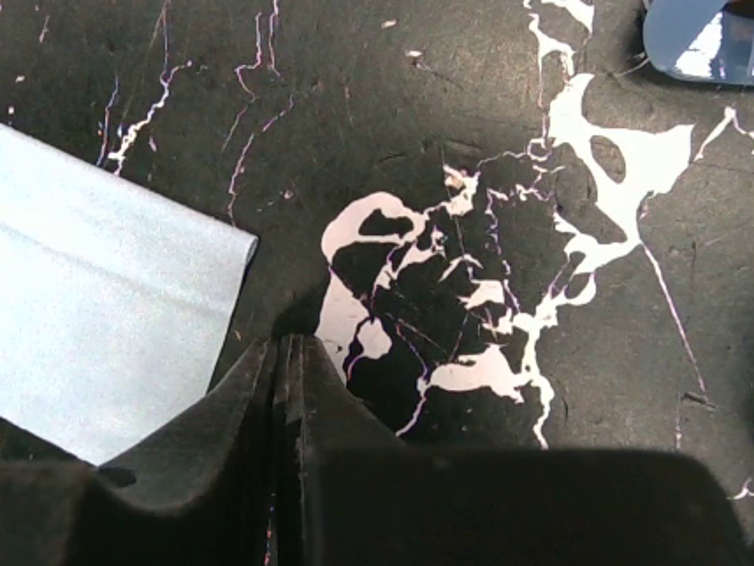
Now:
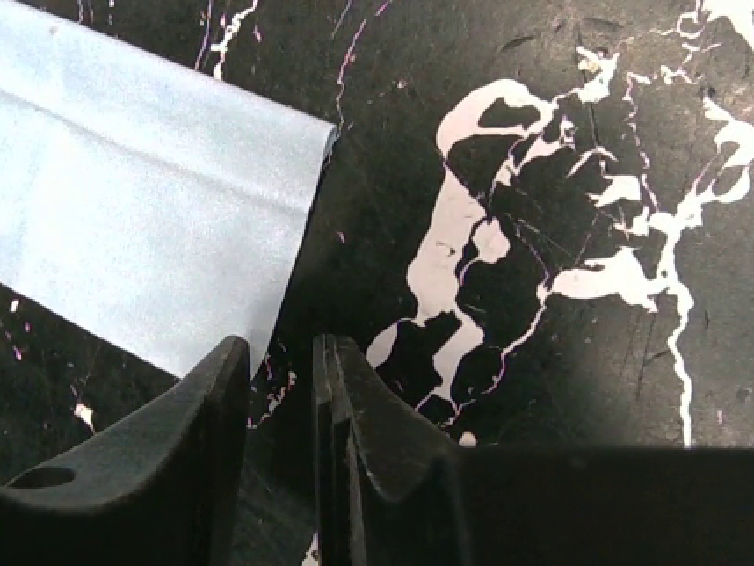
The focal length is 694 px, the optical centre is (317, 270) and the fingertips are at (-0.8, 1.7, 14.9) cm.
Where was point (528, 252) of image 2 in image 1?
[407, 349]
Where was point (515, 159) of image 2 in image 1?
[393, 264]
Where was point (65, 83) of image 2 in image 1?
out of view
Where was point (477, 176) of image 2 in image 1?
[359, 280]
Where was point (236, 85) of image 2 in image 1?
[155, 193]
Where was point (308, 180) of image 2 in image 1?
[230, 286]
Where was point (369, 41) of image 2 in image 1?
[257, 154]
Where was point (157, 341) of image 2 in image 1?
[80, 433]
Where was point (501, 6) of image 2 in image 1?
[375, 126]
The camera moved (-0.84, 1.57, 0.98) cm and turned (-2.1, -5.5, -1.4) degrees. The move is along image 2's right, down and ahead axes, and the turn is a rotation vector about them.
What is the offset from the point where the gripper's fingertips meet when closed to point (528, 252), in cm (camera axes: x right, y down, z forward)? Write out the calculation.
In image 1: (407, 349)
Lens distortion: small
Corrected for the turn = (407, 349) rotated by (2.1, 5.5, 1.4) degrees = (474, 327)
Disparity in y = 327 - 252 = 75 px
Pixels from centre = 327 - 270 = 57 px
Depth = (focal length * move down - pixels from centre * move ahead) / disparity = (694 * 1.57 - 57 * 0.98) / 75 = (1089.58 - 55.86) / 75 = 1033.72 / 75 = 13.8 cm
Right of the camera = (x - centre x) * depth / focal length = (528 - 317) * 13.8 / 694 = 4.2 cm
Down from the camera = (y - centre y) * depth / focal length = (252 - 270) * 13.8 / 694 = -0.4 cm
Offset = (right, down, depth) - fingertips = (4.2, -0.4, 13.8) - (-0.8, 1.7, 14.9) = (5.0, -2.1, -1.1) cm
Between the fingers? no
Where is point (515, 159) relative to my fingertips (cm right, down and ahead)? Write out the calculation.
In image 1: (393, 264)
Lens distortion: small
Corrected for the turn = (393, 264) rotated by (2.1, 5.5, 1.4) degrees = (462, 241)
Disparity in y = 241 - 159 = 82 px
Pixels from centre = 241 - 270 = -29 px
Depth = (focal length * move down - pixels from centre * move ahead) / disparity = (694 * 1.57 - (-29) * 0.98) / 82 = (1089.58 - (-28.42)) / 82 = 1118 / 82 = 13.6 cm
Right of the camera = (x - centre x) * depth / focal length = (515 - 317) * 13.6 / 694 = 3.9 cm
Down from the camera = (y - centre y) * depth / focal length = (159 - 270) * 13.6 / 694 = -2.2 cm
Offset = (right, down, depth) - fingertips = (3.9, -2.2, 13.6) - (-0.8, 1.7, 14.9) = (4.7, -3.9, -1.3) cm
Between the fingers? no
